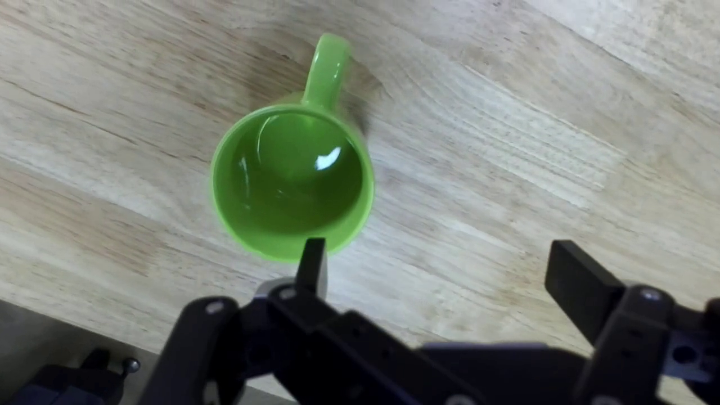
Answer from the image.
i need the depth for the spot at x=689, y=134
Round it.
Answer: 12 in
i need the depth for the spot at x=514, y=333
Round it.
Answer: 14 in
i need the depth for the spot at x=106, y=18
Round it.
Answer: 11 in
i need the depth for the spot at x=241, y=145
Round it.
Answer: 10 in
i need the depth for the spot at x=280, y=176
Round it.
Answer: 12 in
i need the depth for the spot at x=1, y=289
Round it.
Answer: 13 in
